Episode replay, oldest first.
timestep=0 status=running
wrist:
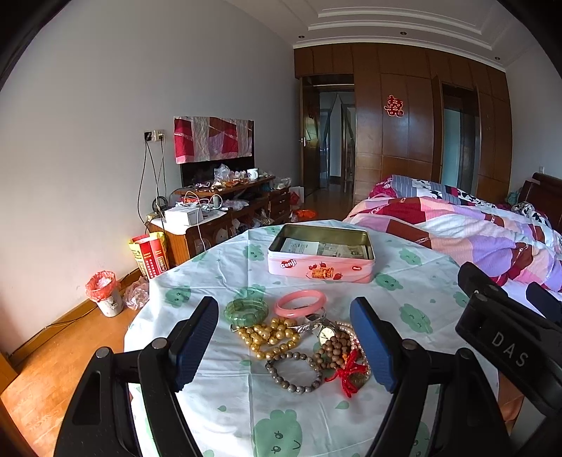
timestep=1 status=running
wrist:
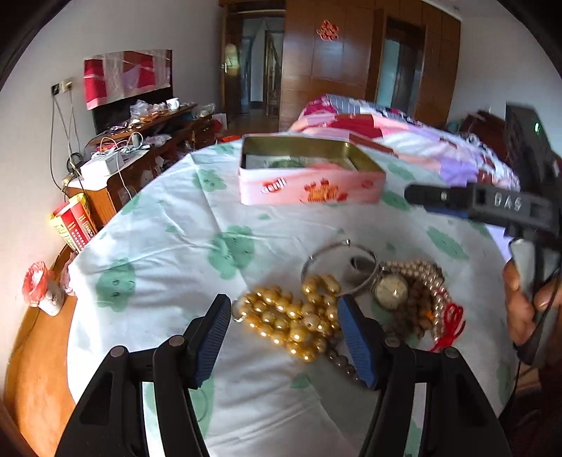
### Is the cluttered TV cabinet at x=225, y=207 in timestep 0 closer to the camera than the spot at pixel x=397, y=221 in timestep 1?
No

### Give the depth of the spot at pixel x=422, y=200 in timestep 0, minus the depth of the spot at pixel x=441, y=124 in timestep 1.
-1.42m

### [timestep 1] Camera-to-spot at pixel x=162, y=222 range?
0.22m

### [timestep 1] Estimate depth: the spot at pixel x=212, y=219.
0.24m

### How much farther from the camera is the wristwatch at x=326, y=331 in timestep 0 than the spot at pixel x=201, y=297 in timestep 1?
0.09m

